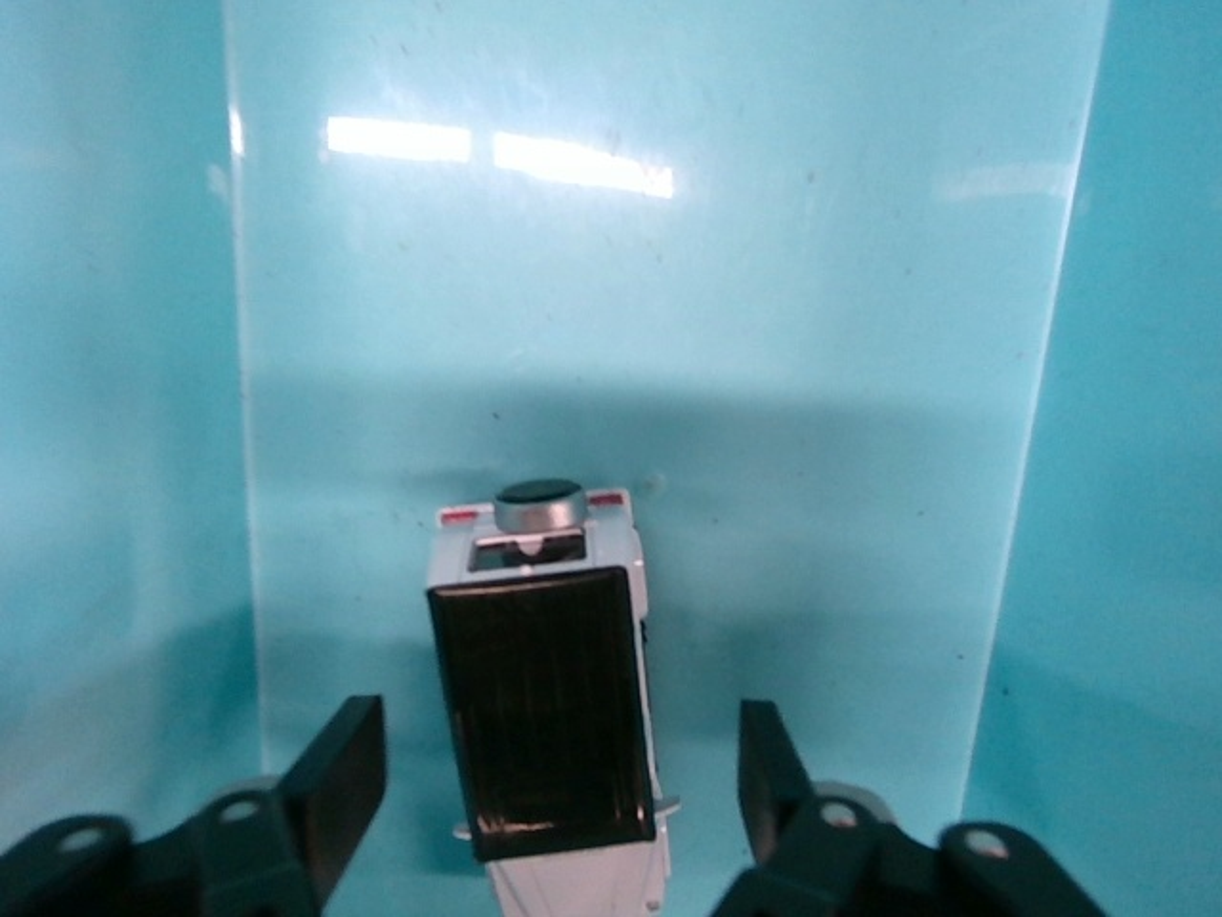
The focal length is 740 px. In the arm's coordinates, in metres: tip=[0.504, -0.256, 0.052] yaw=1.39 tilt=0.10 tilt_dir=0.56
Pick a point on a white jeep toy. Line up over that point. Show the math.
White jeep toy: pixel (550, 717)
Where the gripper would land: (567, 730)
Gap right in the image ≈ -0.003 m
Gap up in the image ≈ 0.006 m
Image right, in the arm's axes = (cos(yaw), sin(yaw)) = (cos(1.39), sin(1.39)) = (0.180, 0.984)
Image up, in the arm's axes = (-sin(yaw), cos(yaw)) = (-0.984, 0.180)
Move = gap right * image right + gap up * image up = -0.003 * (0.180, 0.984) + 0.006 * (-0.984, 0.180) = (-0.006, -0.002) m
New position = tip + move = (0.504, -0.256) + (-0.006, -0.002) = (0.498, -0.258) m
Distance to move = sqrt((-0.006)^2 + (-0.002)^2) = 0.006 m
Lined up to begin with (within 0.02 m)? 0.006 < 0.02, so yes
